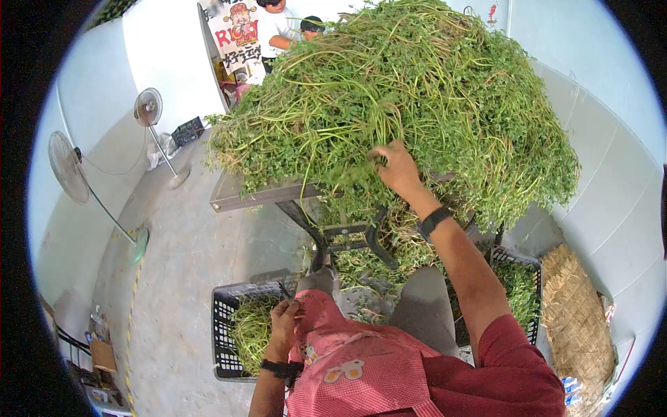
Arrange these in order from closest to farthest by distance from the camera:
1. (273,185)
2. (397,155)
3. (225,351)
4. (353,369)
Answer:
(353,369) < (397,155) < (273,185) < (225,351)

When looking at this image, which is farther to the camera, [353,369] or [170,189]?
[170,189]

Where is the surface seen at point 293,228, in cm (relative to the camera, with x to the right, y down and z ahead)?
(-37.5, 10.2, 131.0)

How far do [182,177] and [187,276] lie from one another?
1.426 metres

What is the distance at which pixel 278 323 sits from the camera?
0.390 metres

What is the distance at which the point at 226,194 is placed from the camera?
49.9cm

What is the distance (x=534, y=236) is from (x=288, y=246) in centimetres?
159.2

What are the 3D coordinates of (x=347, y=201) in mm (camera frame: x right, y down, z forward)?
(-23, -40, 783)

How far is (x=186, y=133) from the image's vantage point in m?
2.530

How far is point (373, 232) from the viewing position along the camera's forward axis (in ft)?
2.679

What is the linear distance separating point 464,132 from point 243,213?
1.429 meters

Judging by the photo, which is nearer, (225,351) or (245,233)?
(225,351)

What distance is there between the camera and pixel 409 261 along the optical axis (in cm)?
111.0

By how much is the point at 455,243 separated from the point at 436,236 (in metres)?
0.036

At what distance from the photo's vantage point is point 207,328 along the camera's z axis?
863mm

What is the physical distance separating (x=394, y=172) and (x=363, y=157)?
10.4cm

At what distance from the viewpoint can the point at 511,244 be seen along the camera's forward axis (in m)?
1.200

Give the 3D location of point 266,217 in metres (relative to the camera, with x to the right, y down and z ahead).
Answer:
(-0.580, 0.033, 1.349)

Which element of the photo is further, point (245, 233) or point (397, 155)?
point (245, 233)

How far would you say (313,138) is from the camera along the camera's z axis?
45.3 cm

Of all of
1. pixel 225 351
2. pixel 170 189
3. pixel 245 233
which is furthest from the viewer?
pixel 170 189

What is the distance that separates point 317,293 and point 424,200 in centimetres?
39.7

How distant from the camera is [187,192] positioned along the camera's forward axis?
5.359 feet
